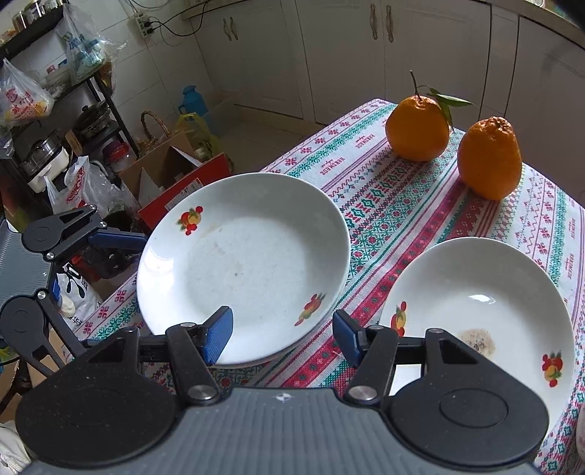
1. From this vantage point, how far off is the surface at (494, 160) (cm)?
Roughly 20.0 centimeters
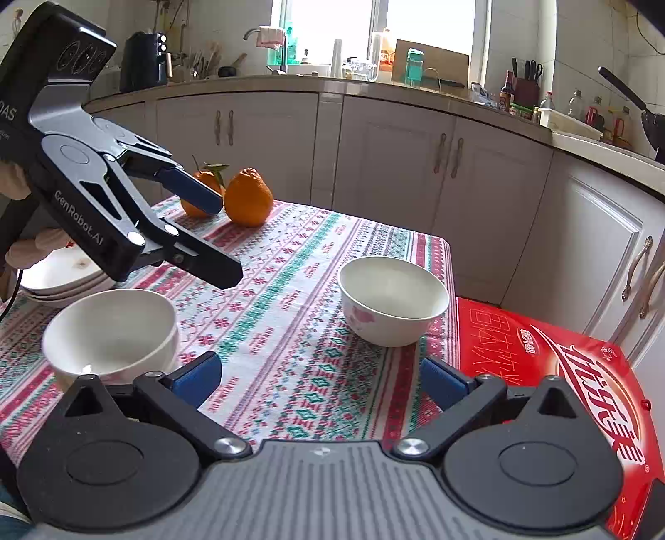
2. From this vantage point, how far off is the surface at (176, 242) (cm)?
Roughly 13.3 centimeters
